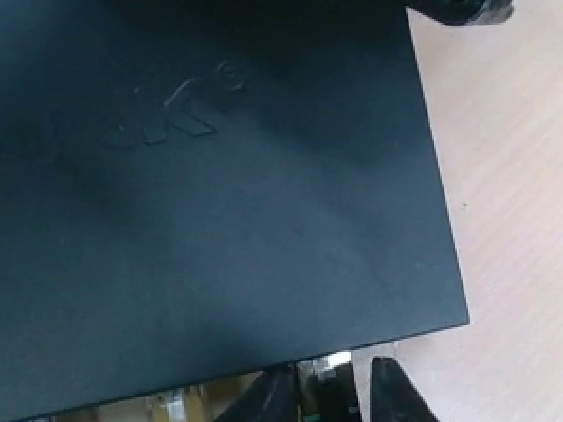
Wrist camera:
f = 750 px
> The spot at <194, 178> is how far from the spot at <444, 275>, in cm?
around 5.1 centimetres
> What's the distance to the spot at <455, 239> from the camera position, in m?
around 0.176 metres
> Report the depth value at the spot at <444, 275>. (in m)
around 0.144 metres
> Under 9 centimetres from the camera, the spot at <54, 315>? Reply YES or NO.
NO
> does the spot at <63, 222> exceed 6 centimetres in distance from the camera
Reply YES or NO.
YES
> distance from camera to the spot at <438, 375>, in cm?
around 16.7 centimetres
